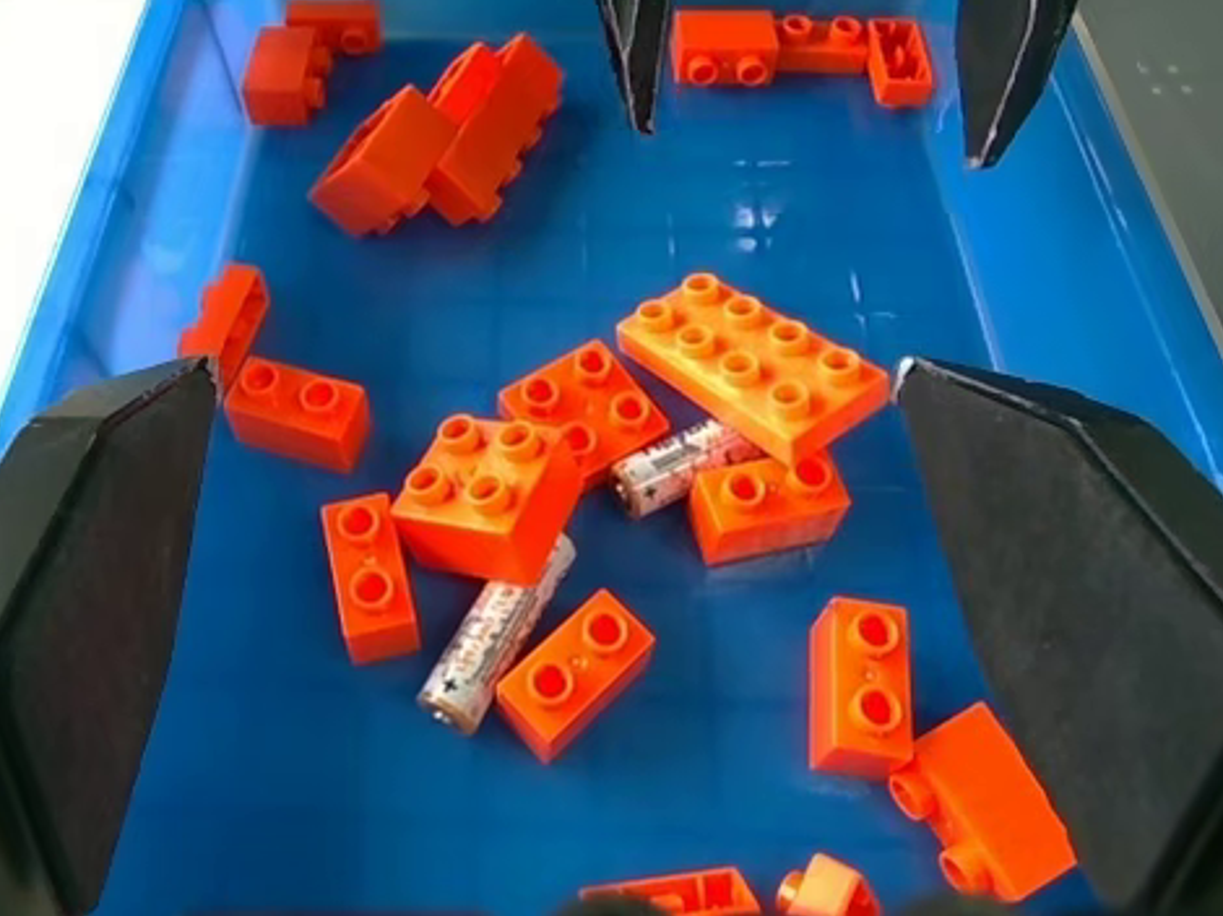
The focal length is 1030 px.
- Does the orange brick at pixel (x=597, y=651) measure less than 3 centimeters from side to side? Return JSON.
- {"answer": true}
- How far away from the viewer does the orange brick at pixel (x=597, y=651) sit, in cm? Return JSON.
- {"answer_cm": 19.6}
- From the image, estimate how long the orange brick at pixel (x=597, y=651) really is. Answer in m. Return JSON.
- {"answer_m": 0.031}
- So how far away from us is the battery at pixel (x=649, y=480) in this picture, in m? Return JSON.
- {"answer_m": 0.224}
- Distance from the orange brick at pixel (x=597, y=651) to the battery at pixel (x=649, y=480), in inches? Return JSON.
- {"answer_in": 1.7}
